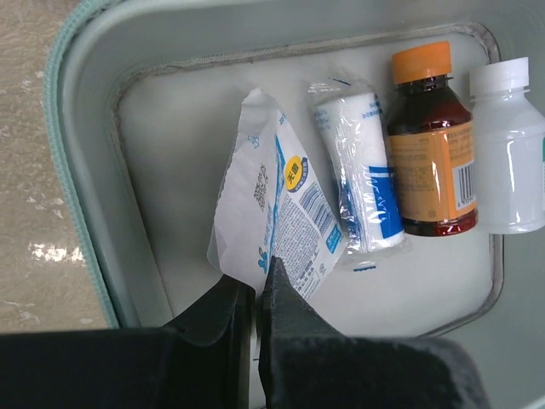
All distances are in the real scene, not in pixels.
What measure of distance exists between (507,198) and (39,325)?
0.26 metres

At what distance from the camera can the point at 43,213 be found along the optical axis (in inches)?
6.21

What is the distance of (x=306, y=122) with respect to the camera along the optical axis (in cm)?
17.9

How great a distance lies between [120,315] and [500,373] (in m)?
0.22

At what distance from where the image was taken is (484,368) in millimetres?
209

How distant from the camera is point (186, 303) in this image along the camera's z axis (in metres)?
0.18

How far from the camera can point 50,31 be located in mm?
145

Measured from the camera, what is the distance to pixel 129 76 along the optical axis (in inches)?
5.69

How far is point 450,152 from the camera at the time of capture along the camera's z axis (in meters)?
0.17

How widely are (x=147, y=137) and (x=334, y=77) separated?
102 millimetres

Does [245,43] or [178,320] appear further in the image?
[245,43]

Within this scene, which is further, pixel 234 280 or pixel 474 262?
pixel 474 262

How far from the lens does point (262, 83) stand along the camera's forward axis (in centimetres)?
17.0

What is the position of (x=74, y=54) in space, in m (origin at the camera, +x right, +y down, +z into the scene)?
(-0.052, -0.039, 0.084)

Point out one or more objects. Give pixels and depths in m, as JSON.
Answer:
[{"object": "white packet", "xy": [272, 213], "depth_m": 0.126}]

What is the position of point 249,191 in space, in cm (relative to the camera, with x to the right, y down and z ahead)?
(-1.0, -0.5, 11.3)

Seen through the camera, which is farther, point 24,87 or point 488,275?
point 488,275

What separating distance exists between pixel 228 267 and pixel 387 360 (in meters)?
0.07
